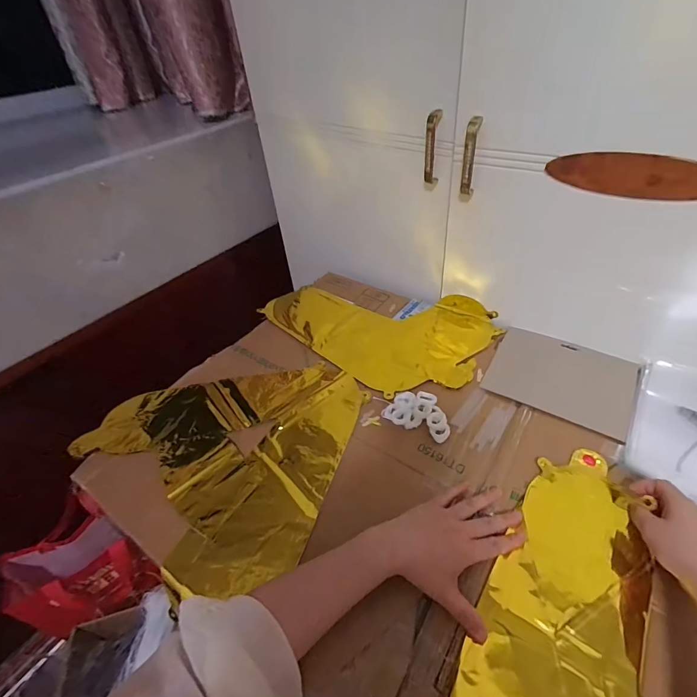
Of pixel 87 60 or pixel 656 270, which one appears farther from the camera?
pixel 87 60

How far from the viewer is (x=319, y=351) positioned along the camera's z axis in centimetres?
67.2

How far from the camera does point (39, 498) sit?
0.85 m

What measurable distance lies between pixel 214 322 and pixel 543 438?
0.83 meters

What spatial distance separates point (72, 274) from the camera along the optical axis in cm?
85.5

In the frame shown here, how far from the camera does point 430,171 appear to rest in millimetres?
599

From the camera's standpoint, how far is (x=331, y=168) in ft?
2.72

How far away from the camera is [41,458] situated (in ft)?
2.57

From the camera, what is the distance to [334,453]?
0.52m

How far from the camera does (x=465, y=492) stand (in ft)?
1.49

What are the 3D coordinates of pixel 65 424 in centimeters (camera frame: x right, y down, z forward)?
(-58.8, 15.7, 82.1)

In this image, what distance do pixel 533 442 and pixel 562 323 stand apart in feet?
0.81

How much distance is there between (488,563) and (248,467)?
30.7 cm

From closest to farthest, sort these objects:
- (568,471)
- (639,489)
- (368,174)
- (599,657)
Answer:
1. (599,657)
2. (639,489)
3. (568,471)
4. (368,174)

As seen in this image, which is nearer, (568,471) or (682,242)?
(568,471)

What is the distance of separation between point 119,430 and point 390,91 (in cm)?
76.8

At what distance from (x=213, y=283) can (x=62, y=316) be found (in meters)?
0.36

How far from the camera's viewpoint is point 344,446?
1.725 feet

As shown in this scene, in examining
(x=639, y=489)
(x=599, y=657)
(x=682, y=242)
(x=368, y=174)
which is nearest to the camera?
(x=599, y=657)

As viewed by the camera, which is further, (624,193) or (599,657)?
(624,193)

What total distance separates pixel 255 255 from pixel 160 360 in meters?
0.37

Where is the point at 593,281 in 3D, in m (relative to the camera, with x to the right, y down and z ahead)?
(0.397, -0.108, 0.605)

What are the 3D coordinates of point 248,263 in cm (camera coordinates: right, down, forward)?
(-27.4, -23.3, 105.9)
